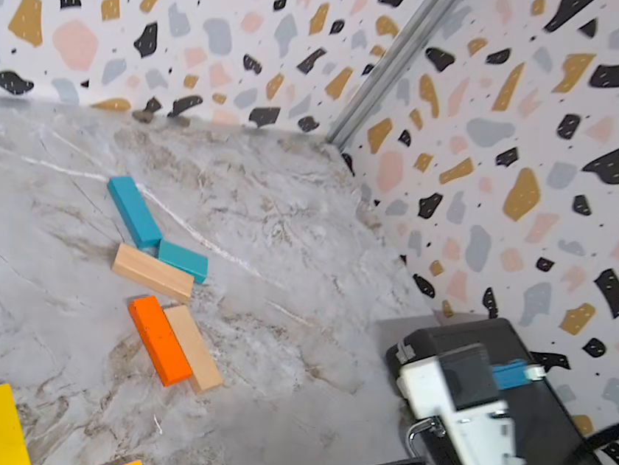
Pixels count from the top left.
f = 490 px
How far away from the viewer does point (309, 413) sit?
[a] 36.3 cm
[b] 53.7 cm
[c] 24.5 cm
[b]
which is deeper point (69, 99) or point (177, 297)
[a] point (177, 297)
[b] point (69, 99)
[b]
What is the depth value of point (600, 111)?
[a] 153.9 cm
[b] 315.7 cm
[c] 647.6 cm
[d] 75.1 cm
[d]
